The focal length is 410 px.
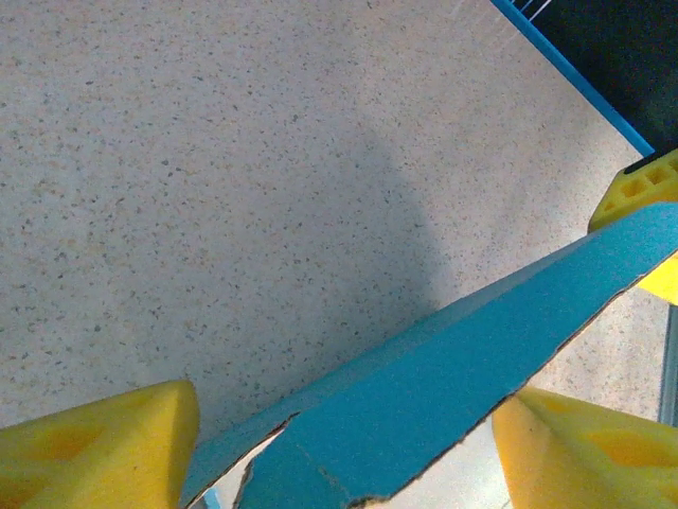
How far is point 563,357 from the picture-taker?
1.156 ft

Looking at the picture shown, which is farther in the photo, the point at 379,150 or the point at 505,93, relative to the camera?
the point at 505,93

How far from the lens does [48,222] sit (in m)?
0.22

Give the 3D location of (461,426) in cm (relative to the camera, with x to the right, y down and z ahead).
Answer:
(2.2, 3.2, 7.5)

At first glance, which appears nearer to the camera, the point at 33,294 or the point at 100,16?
the point at 33,294

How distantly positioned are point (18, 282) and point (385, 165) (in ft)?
0.85

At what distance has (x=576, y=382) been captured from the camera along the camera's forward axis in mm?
349

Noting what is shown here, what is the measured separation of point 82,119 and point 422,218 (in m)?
0.25

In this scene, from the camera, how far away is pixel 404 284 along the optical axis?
1.013ft

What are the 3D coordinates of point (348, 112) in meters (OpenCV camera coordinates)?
(0.008, -0.120, 0.352)

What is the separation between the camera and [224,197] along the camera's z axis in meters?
0.27

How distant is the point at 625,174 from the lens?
22.2 centimetres

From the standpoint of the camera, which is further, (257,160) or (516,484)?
(257,160)

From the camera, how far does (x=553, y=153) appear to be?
18.52 inches

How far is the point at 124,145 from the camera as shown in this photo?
10.07 inches

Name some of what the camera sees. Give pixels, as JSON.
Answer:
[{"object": "blue card", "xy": [477, 350]}]

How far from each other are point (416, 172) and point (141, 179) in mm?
220

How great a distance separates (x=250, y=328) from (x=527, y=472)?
19.2 centimetres
